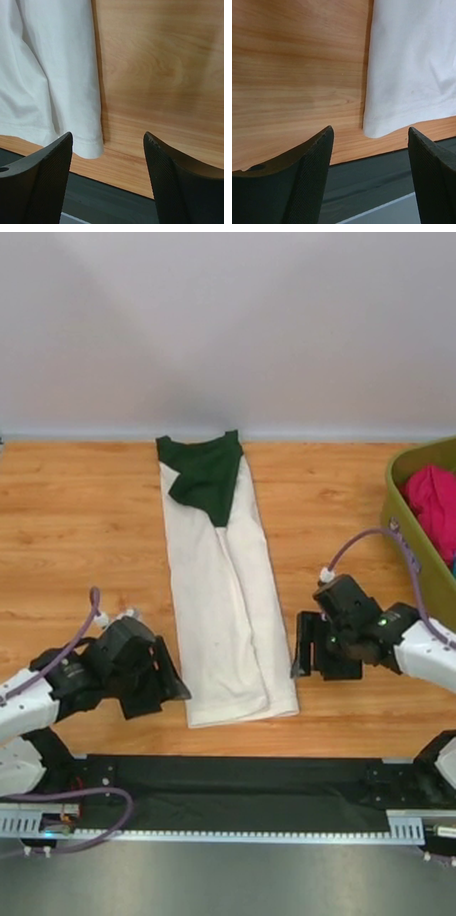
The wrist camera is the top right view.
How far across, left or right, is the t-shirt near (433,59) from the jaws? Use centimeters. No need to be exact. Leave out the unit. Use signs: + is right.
6

